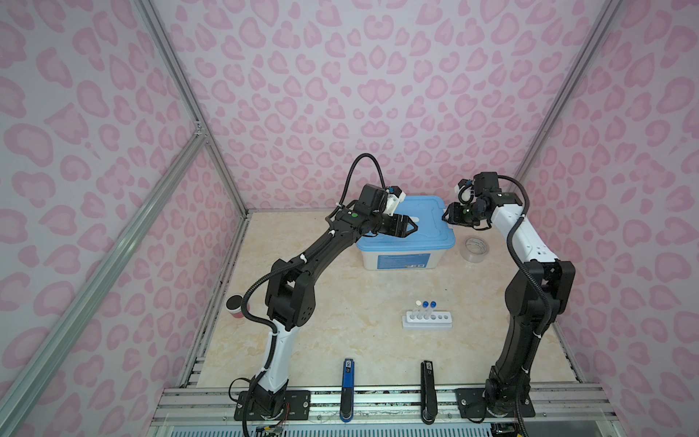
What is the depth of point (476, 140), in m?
1.01
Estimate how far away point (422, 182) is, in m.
1.16
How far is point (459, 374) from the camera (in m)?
0.80
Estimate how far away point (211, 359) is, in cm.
83.2
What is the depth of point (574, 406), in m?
0.75
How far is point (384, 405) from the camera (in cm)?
76.0
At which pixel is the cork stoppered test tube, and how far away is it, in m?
(418, 303), 0.769 m
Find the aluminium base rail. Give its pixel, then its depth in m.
(558, 409), 0.742 m
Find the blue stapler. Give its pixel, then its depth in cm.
(347, 401), 70.9 cm
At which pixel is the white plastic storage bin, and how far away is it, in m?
(421, 259), 0.956 m
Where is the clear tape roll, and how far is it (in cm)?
(474, 250), 108.1 cm
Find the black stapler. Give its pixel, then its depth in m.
(429, 403), 0.698 m
